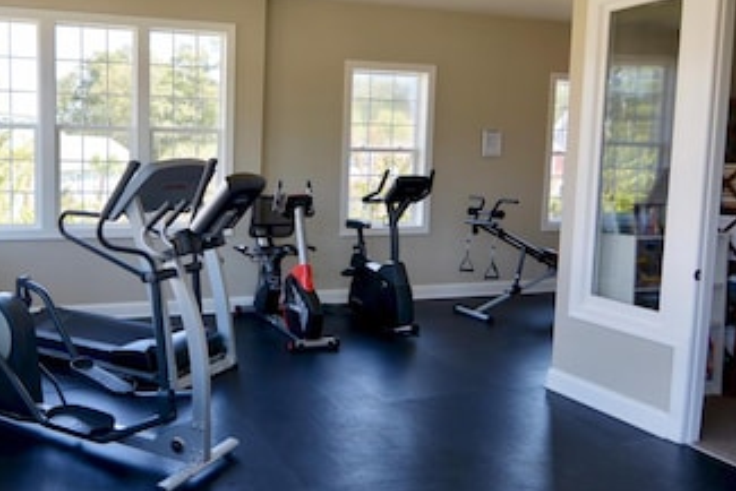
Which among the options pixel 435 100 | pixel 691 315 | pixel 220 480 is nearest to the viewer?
pixel 220 480

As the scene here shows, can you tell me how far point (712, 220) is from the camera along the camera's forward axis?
3998 millimetres

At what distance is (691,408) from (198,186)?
2796mm

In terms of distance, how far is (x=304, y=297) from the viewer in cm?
542

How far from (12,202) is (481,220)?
4.60m

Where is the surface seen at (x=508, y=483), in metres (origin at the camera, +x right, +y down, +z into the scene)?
(0.61, 1.08, 3.47)

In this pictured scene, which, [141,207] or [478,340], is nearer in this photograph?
[141,207]

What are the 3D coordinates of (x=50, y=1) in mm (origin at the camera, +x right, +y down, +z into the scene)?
(-2644, -2051, 5501)

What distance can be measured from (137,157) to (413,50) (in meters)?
3.03

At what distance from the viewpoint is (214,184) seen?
21.1ft

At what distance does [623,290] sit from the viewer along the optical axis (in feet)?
14.5

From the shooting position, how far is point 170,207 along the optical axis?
329 cm

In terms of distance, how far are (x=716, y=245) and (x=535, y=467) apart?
1.67 meters

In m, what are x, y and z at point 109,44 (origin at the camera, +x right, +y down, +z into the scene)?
(-2.25, -1.76, 5.83)

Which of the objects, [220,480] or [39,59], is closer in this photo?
[220,480]

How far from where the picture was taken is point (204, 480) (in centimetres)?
317

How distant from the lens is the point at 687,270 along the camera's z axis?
4.04 meters

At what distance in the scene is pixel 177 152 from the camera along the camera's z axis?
6210mm

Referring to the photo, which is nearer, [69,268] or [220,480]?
[220,480]

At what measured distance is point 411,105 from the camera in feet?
24.5

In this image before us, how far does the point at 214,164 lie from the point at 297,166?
3434 mm

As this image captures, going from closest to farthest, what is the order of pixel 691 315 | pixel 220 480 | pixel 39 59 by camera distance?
pixel 220 480, pixel 691 315, pixel 39 59

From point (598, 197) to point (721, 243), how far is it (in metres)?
0.80
